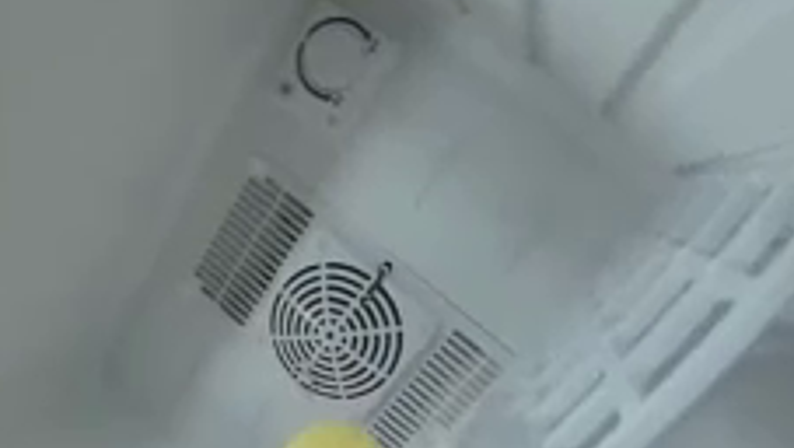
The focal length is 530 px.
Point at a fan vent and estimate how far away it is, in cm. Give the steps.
Position in the image: (327, 323)
Edges: (337, 260), (337, 400)
Apparent span = 400 - 260 = 140 px
True span ≈ 8.1 cm
Distance from the camera = focal length * true span / apparent span = 530 * 8.1 / 140 = 30.7 cm
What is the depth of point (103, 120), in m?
0.22
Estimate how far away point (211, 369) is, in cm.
33.1
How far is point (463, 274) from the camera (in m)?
0.27
